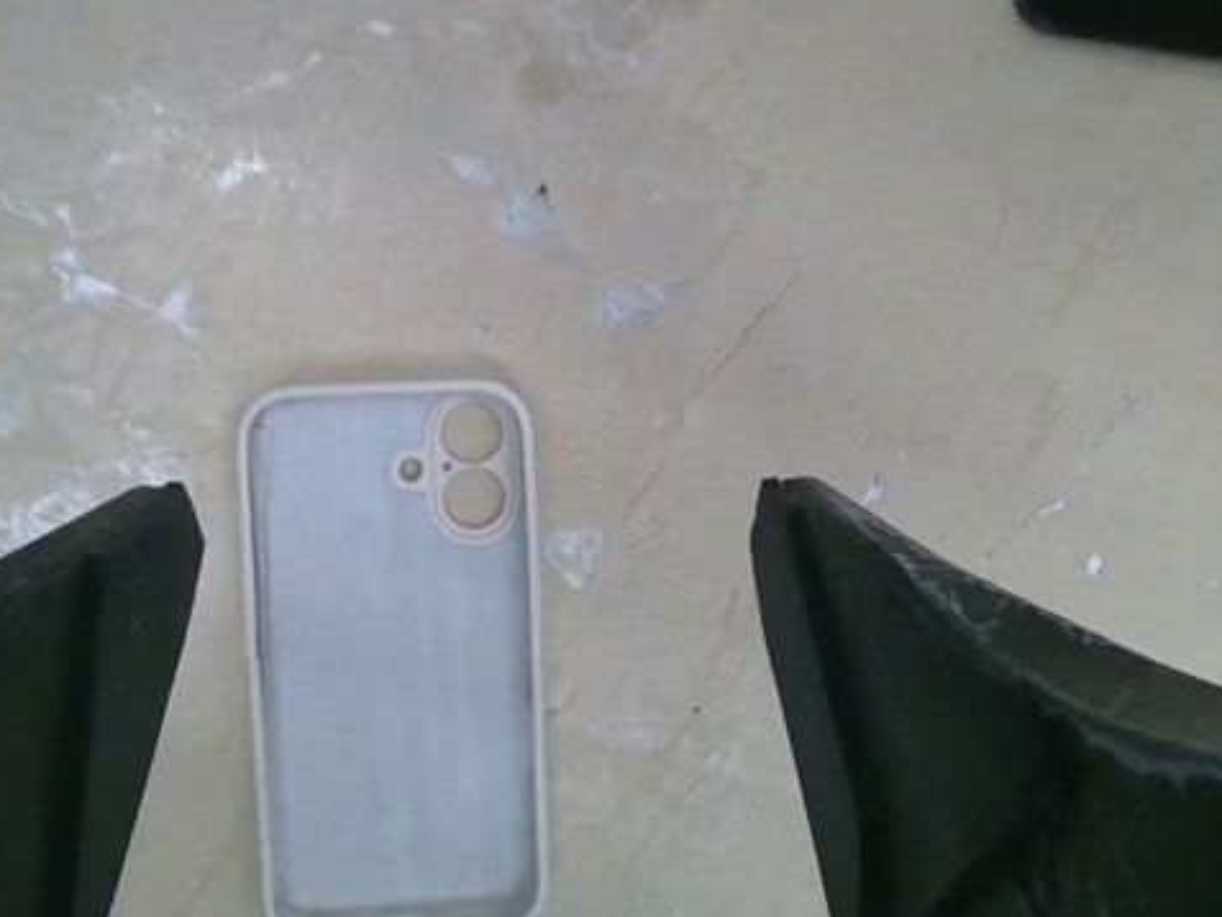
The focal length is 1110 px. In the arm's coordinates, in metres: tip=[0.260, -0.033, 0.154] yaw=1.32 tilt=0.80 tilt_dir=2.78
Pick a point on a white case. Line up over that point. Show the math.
White case: at (395, 595)
Spot straight below the gripper: (446, 390)
Error right in the picture ≈ -0.014 m
Error up in the picture ≈ -0.055 m
Picture right, in the arm's axes = (cos(yaw), sin(yaw)) = (cos(1.32), sin(1.32)) = (0.248, 0.969)
Picture up, in the arm's axes = (-sin(yaw), cos(yaw)) = (-0.969, 0.248)
Move = error right · picture right + error up · picture up = -0.014 · (0.248, 0.969) + (-0.055) · (-0.969, 0.248) = (0.050, -0.027) m
Target = tip + move = (0.260, -0.033) + (0.050, -0.027) = (0.310, -0.060) m
Length of the move = √(0.050² + (-0.027)²) = 0.057 m
Lined up already (within 0.02 m)? 0.057 ≥ 0.02, so no
